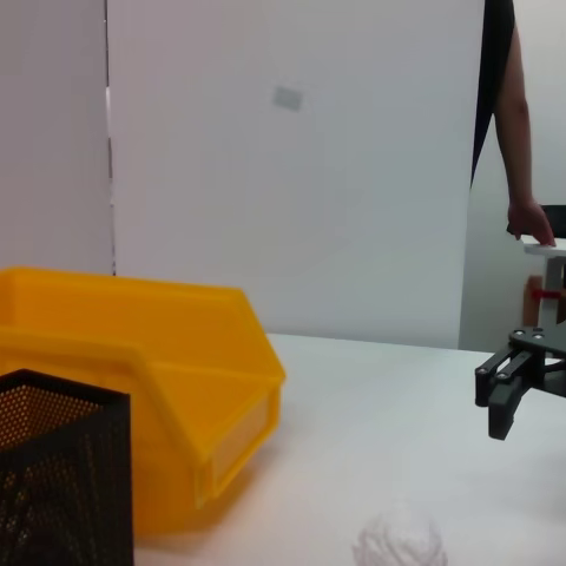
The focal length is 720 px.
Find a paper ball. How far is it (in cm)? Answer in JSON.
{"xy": [396, 546], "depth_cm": 41.9}
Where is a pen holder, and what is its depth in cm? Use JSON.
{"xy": [54, 473], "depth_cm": 30.0}
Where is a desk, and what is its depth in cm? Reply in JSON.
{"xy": [561, 249], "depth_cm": 198.4}
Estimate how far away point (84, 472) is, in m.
0.31
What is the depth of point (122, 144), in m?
0.81
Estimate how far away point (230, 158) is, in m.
0.80
